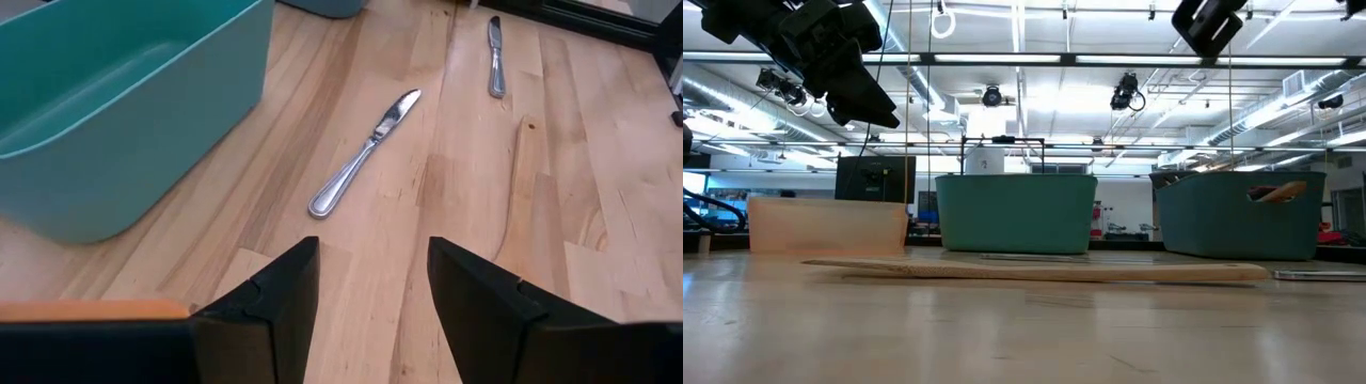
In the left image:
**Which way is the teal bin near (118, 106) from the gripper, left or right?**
left

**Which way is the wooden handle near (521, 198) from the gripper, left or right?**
right

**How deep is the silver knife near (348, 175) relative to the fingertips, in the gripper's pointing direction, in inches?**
around 8.2 in

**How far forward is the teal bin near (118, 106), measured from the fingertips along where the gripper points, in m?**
around 0.091 m

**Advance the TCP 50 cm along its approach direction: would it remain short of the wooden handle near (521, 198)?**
no

